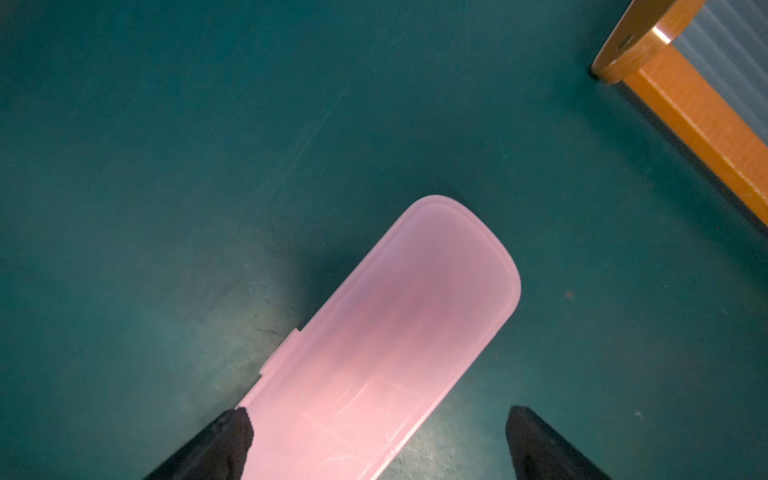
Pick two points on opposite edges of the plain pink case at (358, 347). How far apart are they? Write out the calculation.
Actual size: about 8.0 cm
Endpoints: (317, 312), (433, 410)
Size in the image = sqrt((433 - 317)^2 + (410 - 312)^2) = 152 px
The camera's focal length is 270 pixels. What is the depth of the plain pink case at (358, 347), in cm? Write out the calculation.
Distance from the camera = focal length * actual size / size in the image = 270 * 8.0 / 152 = 14.2 cm
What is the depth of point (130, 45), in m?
0.12
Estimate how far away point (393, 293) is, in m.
0.14
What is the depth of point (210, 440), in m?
0.07
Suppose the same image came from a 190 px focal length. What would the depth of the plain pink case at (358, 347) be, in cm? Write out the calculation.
Distance from the camera = focal length * actual size / size in the image = 190 * 8.0 / 152 = 10.0 cm
